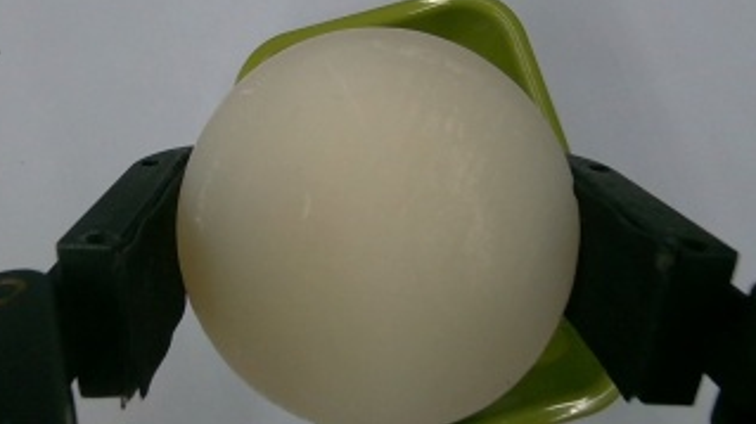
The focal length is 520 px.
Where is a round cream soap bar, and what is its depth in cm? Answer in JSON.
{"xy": [380, 226], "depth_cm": 6.8}
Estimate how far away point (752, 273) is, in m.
0.178
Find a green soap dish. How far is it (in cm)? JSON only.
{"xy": [565, 389], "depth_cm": 14.2}
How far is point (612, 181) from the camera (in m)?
0.080
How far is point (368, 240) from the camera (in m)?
0.068
